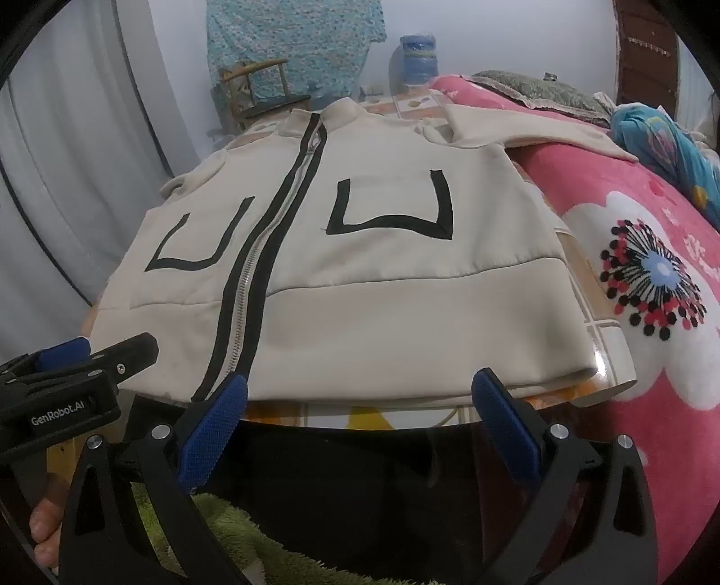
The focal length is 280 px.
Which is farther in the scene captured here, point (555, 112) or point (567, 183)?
point (555, 112)

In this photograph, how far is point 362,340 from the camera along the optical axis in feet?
0.56

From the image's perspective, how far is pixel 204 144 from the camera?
5.037 ft

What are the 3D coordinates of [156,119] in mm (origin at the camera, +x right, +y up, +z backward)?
(-1345, 1185, -1193)

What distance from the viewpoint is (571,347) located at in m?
0.12

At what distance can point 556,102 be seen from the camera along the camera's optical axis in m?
0.47

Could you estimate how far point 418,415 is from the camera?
0.15 m

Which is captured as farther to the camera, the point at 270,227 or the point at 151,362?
the point at 270,227

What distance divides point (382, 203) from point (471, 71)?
6.918 feet

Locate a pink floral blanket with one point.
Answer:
[652,279]

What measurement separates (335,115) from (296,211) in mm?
294

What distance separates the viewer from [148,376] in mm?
181

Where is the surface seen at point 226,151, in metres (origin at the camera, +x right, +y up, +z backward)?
(-0.269, 0.298, -0.465)

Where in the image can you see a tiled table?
(603,333)

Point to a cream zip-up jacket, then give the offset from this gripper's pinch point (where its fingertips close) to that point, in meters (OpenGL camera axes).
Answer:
(386, 269), offset (0.021, 0.057, -0.075)

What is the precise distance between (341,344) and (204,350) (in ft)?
0.36

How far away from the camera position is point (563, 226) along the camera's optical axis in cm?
20.3

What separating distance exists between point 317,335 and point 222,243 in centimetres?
16.8

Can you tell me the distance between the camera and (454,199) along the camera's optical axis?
25.5 cm

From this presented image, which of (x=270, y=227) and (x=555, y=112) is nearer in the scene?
(x=270, y=227)
